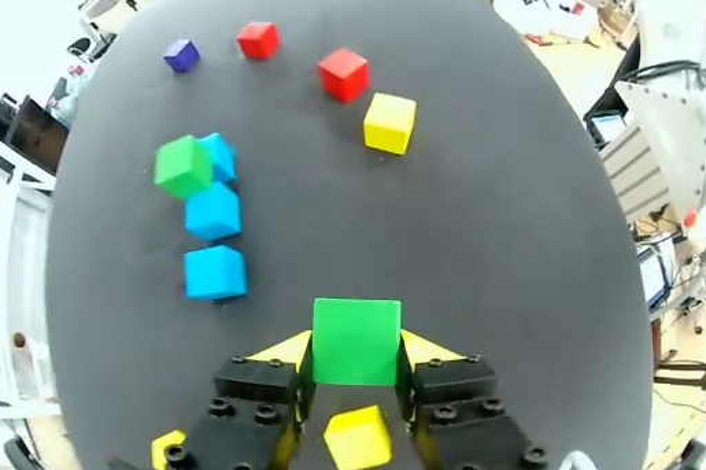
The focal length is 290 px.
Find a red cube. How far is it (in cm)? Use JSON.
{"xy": [343, 69], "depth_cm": 20.5}
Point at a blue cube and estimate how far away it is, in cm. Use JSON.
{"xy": [214, 267], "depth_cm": 16.7}
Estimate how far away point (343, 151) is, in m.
0.22
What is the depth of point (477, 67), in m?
0.24
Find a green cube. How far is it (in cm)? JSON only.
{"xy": [355, 332], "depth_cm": 9.7}
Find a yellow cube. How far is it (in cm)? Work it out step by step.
Location: (388, 124)
Edge pixels: (364, 116), (412, 129)
Size in pixels = sqrt((412 - 364)**2 + (129 - 116)**2) = 50 px
Physical size ~ 3.4 cm
Depth = focal length * physical size / size in pixels = 290 * 3.4 / 50 = 19.7 cm
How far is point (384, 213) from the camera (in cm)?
20.0
